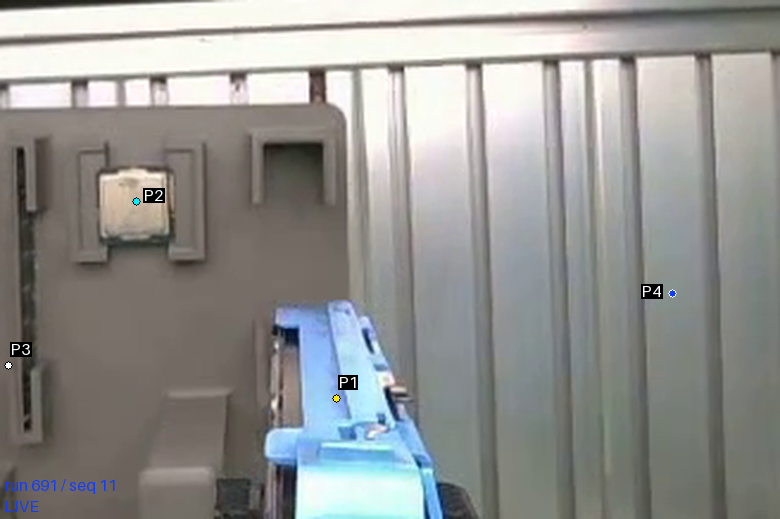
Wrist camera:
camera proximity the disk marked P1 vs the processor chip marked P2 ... disk
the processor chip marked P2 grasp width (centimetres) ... 3.6
